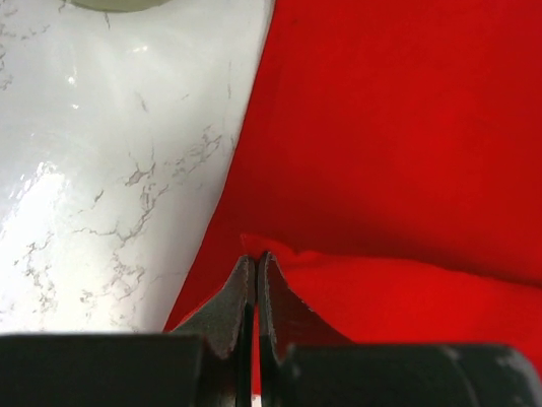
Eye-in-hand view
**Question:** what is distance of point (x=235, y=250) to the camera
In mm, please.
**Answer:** Estimated at 237 millimetres.

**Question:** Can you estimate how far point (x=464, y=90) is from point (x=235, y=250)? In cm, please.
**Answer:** ~21.0 centimetres

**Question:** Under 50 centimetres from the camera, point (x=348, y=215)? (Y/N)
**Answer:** Y

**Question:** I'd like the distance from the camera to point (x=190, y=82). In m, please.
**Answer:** Roughly 0.225 metres.

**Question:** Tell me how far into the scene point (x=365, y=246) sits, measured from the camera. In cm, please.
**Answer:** That's 27.4 centimetres.

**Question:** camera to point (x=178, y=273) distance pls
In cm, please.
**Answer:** I'd estimate 22.8 centimetres.

